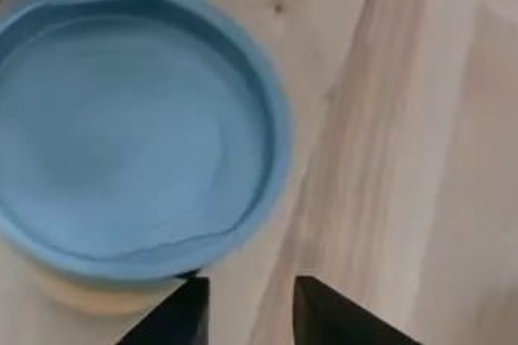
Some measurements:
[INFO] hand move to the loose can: Left: 2.5 cm; up: 3.4 cm; back: 0.0 cm.
